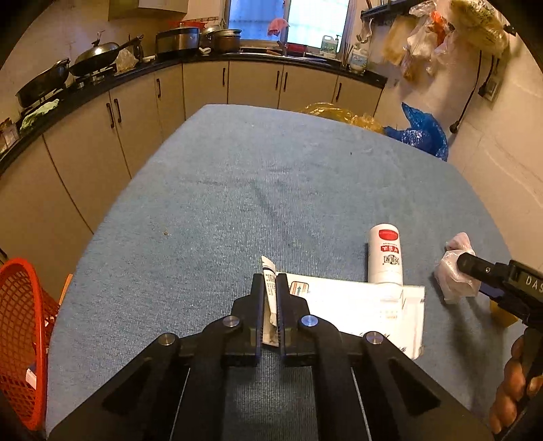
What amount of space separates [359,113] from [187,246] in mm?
1548

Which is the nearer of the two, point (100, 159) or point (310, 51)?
point (100, 159)

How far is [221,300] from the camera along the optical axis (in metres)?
0.14

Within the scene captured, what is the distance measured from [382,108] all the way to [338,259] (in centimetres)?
144.4

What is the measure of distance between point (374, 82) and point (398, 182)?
133.0 cm

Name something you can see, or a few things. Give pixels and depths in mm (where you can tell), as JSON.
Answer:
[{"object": "blue tablecloth", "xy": [238, 190], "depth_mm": 212}, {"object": "red label", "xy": [388, 234], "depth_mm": 154}, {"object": "red mesh basket", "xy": [20, 339]}, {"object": "flat white paper packet", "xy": [360, 305], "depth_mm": 113}, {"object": "small flattened white tube", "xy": [268, 271], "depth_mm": 119}]

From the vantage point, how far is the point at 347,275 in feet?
0.53

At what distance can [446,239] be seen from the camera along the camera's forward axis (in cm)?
20.9

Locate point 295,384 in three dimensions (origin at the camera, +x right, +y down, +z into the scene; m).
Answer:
(0.016, 0.100, 0.102)

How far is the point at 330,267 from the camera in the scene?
0.17 meters

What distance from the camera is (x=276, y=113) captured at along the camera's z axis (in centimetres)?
38.1

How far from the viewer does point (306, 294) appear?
121 mm

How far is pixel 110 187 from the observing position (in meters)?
0.79

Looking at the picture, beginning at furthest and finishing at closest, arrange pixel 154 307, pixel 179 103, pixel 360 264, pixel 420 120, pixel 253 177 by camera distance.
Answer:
pixel 179 103, pixel 420 120, pixel 253 177, pixel 360 264, pixel 154 307

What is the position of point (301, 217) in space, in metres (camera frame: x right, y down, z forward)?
(0.030, -0.007, 0.197)

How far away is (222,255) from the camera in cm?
16.0

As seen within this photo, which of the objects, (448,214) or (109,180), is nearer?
(448,214)

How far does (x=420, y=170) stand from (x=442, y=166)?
0.16 metres
